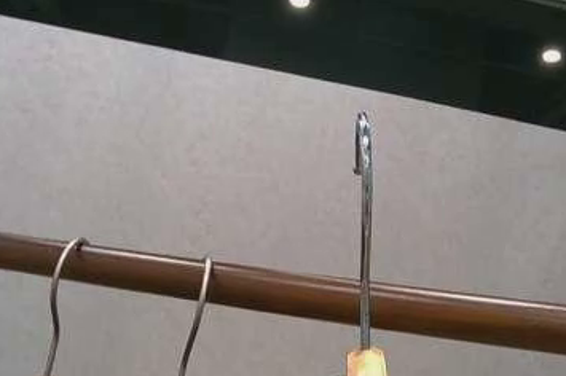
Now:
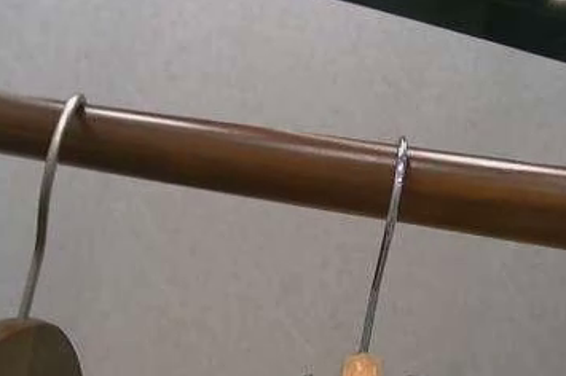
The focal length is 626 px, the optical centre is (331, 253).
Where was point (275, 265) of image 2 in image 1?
[296, 332]
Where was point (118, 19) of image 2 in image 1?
[144, 114]
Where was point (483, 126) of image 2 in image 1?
[485, 192]
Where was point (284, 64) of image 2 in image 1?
[297, 145]
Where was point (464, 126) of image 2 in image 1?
[467, 193]
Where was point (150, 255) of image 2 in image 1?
[179, 329]
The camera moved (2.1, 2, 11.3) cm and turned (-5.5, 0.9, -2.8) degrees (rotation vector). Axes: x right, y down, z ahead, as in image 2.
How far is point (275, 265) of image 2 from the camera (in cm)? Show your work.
Same point in image 1: (296, 332)
Lens distortion: small
With the camera's turn undone = (296, 332) rotated by (5.5, -0.9, 2.8) degrees = (284, 270)
Disparity in x = 284 - 275 = 9 px, too small to triangulate
Depth ≈ 185.4 cm
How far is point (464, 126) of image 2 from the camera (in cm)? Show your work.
Same point in image 1: (467, 193)
Lens distortion: small
With the camera's turn undone = (467, 193) rotated by (5.5, -0.9, 2.8) degrees = (463, 139)
Disparity in y = 139 - 126 = 13 px
Pixels from centre = 139 - 253 = -114 px
Depth = (focal length * move down - pixels from centre * move ahead) / disparity = (626 * 2 - (-114) * 11.3) / 13 = (1252 - (-1288.2)) / 13 = 2540.2 / 13 = 195.4 cm
